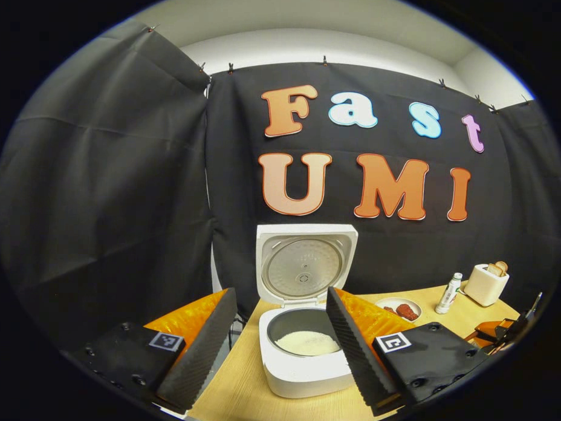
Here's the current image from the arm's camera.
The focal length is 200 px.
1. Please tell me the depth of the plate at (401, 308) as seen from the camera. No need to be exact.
I'd say 57 centimetres.
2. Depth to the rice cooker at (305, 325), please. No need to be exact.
Maybe 46 centimetres.
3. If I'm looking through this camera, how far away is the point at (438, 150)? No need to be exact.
67 centimetres.
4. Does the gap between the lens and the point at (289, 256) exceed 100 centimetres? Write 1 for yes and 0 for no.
0
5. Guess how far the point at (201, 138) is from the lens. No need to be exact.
I'd estimate 89 centimetres.
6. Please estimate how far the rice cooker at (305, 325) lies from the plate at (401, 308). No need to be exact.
My estimate is 43 centimetres.
